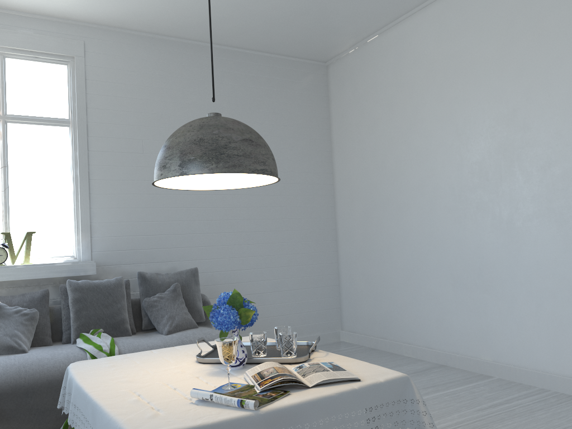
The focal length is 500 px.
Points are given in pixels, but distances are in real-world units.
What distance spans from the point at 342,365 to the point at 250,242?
372cm

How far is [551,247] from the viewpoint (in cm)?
399

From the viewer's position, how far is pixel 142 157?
5.34 m

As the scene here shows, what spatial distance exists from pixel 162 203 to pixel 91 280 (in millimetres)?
1086

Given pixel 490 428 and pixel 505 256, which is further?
pixel 505 256

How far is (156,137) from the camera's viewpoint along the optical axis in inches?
214

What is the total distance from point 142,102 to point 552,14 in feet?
13.0

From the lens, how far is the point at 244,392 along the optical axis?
6.19 ft

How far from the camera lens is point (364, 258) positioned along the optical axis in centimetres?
604

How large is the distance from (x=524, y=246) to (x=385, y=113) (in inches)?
88.0

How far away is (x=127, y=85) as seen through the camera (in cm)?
531

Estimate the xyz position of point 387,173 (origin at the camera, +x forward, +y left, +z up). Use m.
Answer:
(5.65, -1.16, 0.57)

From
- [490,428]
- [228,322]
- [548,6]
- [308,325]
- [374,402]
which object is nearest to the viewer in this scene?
[374,402]

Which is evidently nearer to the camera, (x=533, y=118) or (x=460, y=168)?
(x=533, y=118)

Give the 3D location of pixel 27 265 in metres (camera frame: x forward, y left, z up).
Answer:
(4.48, 2.34, -0.38)

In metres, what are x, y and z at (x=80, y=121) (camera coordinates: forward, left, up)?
(5.04, 2.09, 1.04)

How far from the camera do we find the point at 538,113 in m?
4.05

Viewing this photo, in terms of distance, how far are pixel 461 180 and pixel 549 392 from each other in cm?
198

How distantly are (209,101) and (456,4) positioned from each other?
2.80 metres

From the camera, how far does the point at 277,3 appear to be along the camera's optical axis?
492cm

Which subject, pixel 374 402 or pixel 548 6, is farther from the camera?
pixel 548 6

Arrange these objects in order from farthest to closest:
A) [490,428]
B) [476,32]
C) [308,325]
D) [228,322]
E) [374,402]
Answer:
[308,325]
[476,32]
[490,428]
[228,322]
[374,402]

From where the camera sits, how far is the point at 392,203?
5.59 m
